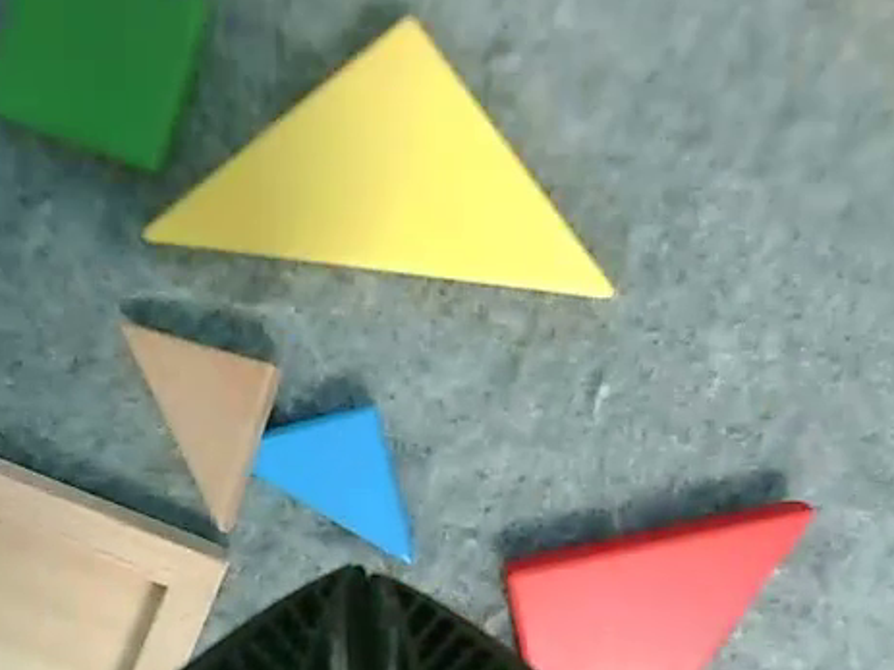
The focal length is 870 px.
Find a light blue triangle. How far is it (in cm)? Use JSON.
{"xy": [329, 460], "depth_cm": 18.3}
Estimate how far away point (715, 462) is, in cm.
19.6
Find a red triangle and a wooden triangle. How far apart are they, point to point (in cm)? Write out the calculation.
Red triangle: at (620, 618), depth ≈ 19.1 cm
Wooden triangle: at (213, 392), depth ≈ 17.4 cm
Gap in the image plane ≈ 9.8 cm
Depth gap = 19.1 - 17.4 = 1.7 cm
Straight-line distance = √(gap in the image plane² + depth gap²) = √(9.8² + 1.7²) = 9.9 cm
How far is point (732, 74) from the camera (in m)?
0.186
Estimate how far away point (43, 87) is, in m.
0.169
